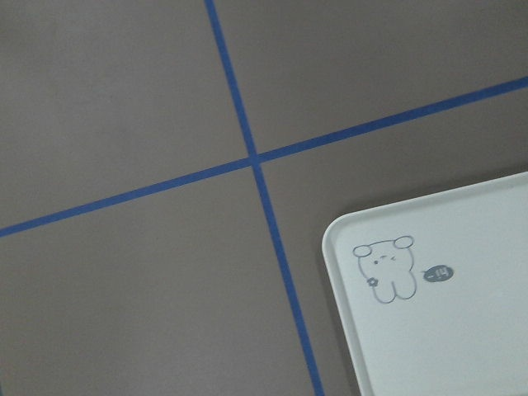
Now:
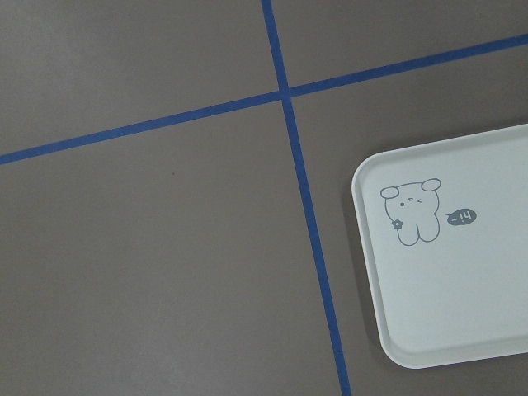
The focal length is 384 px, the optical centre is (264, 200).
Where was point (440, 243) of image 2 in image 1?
[418, 300]
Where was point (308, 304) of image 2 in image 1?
[291, 363]
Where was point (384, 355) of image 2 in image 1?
out of view
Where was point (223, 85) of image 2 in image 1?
[196, 155]
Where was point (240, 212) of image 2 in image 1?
[219, 275]
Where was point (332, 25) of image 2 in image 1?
[295, 92]
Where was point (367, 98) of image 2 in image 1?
[333, 160]
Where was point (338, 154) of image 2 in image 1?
[309, 215]
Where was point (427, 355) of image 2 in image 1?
out of view
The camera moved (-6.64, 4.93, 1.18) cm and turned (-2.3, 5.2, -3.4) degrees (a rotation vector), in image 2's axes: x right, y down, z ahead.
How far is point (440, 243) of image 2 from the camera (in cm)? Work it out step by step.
Match in image 1: (418, 300)
Lens distortion: small
With the camera's turn undone = (418, 300) rotated by (2.3, -5.2, 3.4) degrees = (372, 288)
Shift in x = 372 − 440 = -68 px
Pixels from centre = 372 − 264 = 108 px
Depth = (focal length × move right − pixels from centre × move ahead) ÷ shift = (384 × (-6.64) − 108 × 1.18) ÷ (-68) = (-2549.76 − 127.44) ÷ (-68) = -2677.2 ÷ (-68) = 39.4 cm
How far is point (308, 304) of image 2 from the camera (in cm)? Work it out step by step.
Match in image 1: (291, 363)
Lens distortion: small
With the camera's turn undone = (291, 363) rotated by (2.3, -5.2, 3.4) degrees = (247, 345)
Shift in x = 247 − 308 = -61 px
Pixels from centre = 247 − 264 = -17 px
Depth = (focal length × move right − pixels from centre × move ahead) ÷ shift = (384 × (-6.64) − (-17) × 1.18) ÷ (-61) = (-2549.76 − (-20.06)) ÷ (-61) = -2529.7 ÷ (-61) = 41.5 cm
